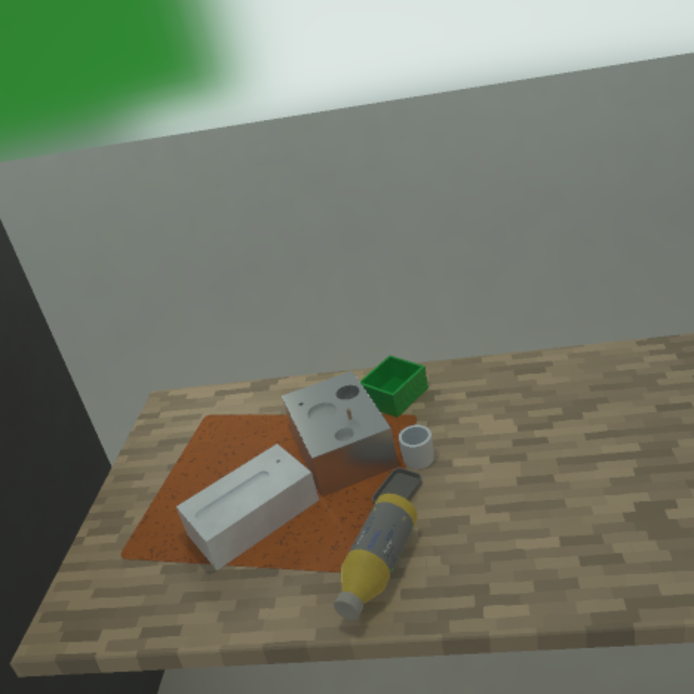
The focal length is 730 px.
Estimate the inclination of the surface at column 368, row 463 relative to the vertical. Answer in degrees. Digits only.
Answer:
0
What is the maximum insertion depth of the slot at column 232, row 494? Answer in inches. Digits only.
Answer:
0.2
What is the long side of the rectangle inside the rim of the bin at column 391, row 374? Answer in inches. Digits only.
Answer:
3.0
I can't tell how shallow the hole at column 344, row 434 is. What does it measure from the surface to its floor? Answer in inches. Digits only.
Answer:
0.3
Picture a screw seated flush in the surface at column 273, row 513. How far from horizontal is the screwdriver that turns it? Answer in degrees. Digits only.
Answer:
0
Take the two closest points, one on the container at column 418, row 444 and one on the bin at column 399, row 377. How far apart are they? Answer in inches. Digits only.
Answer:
3.0
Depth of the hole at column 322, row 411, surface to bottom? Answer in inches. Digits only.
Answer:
0.2
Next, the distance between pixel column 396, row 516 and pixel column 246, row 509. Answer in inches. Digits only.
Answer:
7.7
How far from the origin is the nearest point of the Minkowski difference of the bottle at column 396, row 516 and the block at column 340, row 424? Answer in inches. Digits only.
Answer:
3.2
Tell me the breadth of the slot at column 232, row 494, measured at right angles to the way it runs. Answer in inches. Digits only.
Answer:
0.8
